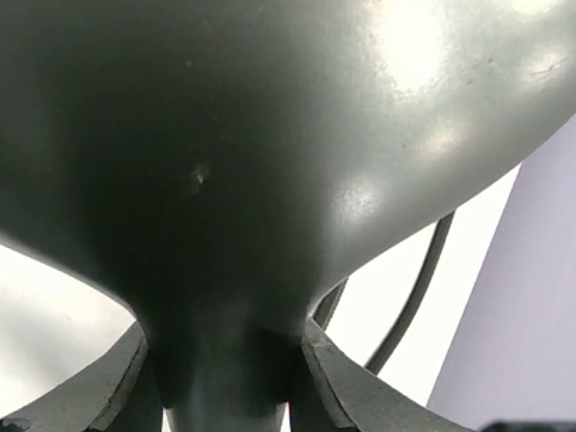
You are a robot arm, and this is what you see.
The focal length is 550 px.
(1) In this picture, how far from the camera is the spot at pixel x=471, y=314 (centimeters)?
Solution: About 86.0 cm.
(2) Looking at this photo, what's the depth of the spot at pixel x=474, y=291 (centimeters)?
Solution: Around 87.0 cm.
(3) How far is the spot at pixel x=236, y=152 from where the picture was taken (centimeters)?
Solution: 7.3 cm or so.
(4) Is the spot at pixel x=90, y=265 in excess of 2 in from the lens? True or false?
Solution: true
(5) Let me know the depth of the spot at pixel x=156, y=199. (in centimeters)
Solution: Close to 7.7 cm.
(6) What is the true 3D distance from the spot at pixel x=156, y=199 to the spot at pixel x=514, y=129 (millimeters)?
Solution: They're about 52 mm apart.
